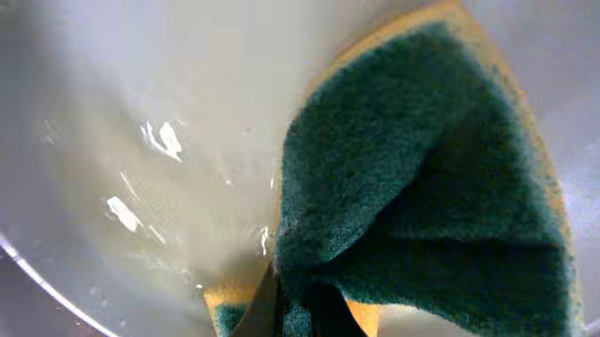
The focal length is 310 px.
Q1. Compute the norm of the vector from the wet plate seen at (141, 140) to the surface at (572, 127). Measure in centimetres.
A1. Around 12.9cm.

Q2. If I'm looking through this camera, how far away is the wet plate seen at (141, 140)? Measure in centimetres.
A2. Maybe 8.4cm.

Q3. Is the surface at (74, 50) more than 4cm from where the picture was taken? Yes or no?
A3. Yes

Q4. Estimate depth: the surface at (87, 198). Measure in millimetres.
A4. It's about 92mm away.

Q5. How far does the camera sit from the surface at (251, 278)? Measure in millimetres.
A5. Somewhere near 109mm.

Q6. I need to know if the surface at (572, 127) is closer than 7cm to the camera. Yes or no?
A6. No

